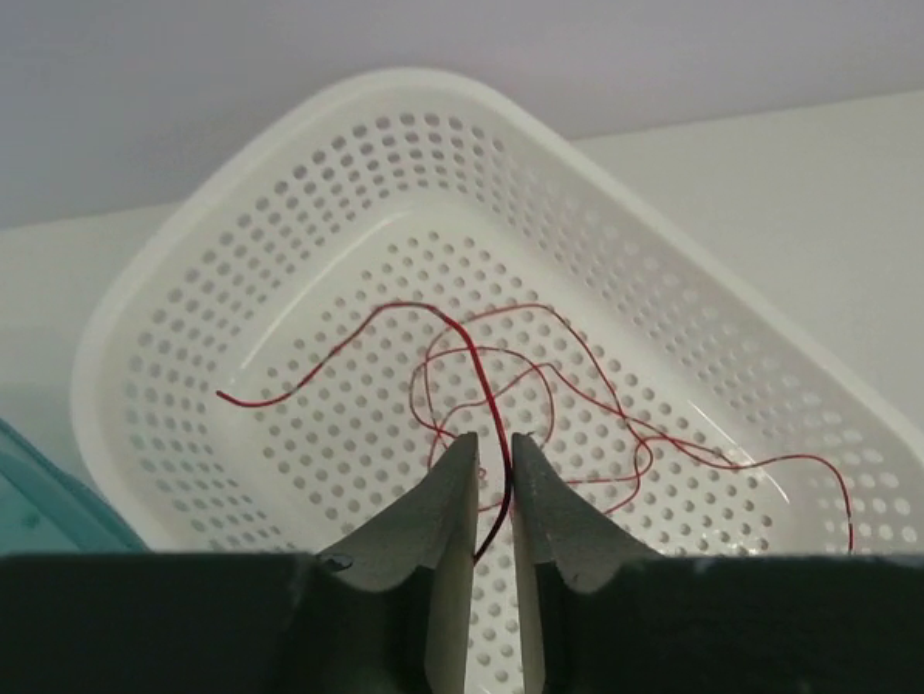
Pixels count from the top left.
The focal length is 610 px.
Work out how far the white perforated basket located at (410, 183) is from the camera's viewpoint.

Seen from the camera, the white perforated basket lies at a depth of 33.5 cm.

Work out how far the teal bin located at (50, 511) is from the camera's viewpoint.

Seen from the camera, the teal bin lies at a depth of 24.3 cm.

Is the white perforated basket to the gripper's left or to its right?

From the hand's current position, the white perforated basket is to the left.

For alignment with the teal bin, would you move the gripper left or right?

From the hand's current position, the teal bin is to the left.

